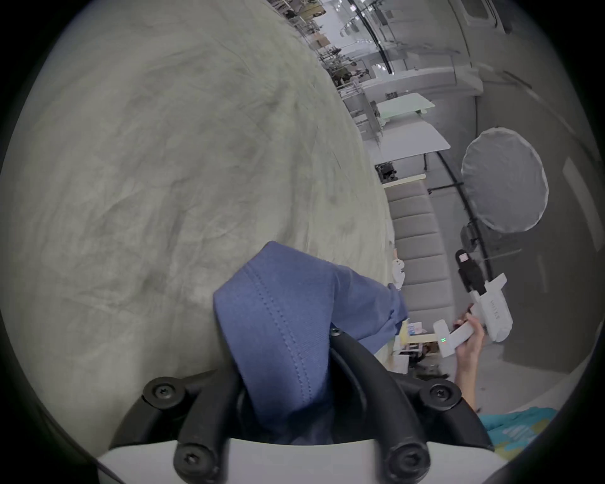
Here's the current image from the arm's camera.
(1) Is it the case that the point at (243, 162) lies farther from the camera than the point at (415, 274)? Write 1 for yes and 0 for no.
Solution: 0
(2) hey which is further back, the point at (203, 251) or the point at (234, 106)
Solution: The point at (234, 106).
(3) Which is closer to where the photo was taken from, the point at (280, 185) or the point at (425, 279)?
Solution: The point at (280, 185).
